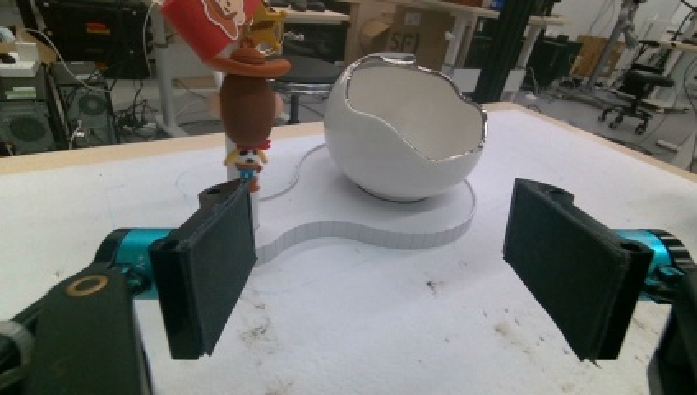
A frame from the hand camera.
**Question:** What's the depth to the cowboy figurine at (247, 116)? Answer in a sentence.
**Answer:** That's 19.5 cm.

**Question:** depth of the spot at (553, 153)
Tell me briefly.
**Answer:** 53.1 cm, roughly.

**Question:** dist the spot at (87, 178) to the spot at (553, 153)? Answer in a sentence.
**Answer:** My estimate is 57.6 cm.

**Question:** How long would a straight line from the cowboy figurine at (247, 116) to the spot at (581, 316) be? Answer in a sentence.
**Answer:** It comes to 17.4 cm.

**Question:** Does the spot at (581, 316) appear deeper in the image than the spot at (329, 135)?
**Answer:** No

